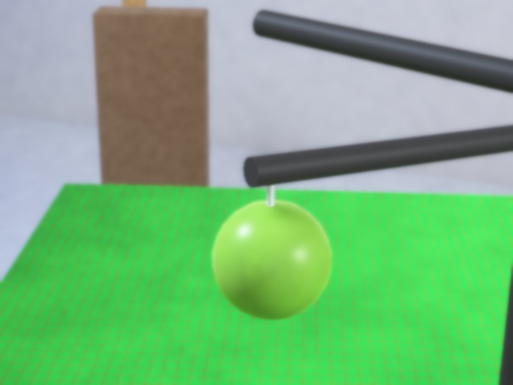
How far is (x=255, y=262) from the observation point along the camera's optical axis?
33.7cm

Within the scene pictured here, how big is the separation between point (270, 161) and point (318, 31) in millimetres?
141

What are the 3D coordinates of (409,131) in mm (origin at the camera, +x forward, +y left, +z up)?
(3561, -544, 216)

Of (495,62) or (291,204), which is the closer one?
(291,204)

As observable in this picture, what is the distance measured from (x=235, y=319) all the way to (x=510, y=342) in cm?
31.9

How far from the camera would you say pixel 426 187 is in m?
3.48

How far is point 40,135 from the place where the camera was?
3.96m

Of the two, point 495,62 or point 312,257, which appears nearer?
point 312,257

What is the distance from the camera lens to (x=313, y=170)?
1.137 ft

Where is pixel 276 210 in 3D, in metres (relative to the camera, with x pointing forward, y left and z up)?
(0.346, -0.007, -0.006)

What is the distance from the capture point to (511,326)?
1.419 ft

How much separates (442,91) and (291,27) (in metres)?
3.07

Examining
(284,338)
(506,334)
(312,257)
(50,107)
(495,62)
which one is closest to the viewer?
(312,257)

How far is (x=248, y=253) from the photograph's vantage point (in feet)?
1.11

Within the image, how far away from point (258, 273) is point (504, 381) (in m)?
0.16

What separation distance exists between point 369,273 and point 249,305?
18.30 inches

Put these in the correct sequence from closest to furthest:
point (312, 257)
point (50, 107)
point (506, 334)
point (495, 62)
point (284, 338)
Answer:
point (312, 257), point (495, 62), point (506, 334), point (284, 338), point (50, 107)

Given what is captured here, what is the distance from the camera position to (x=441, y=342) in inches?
27.52

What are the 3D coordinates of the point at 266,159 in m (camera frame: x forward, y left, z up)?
(0.339, -0.003, 0.011)

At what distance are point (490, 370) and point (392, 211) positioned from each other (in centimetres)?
27.7

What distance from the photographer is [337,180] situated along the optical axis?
11.599 ft

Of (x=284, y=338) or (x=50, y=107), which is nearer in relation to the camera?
(x=284, y=338)

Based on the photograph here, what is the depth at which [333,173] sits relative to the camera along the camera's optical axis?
352 mm
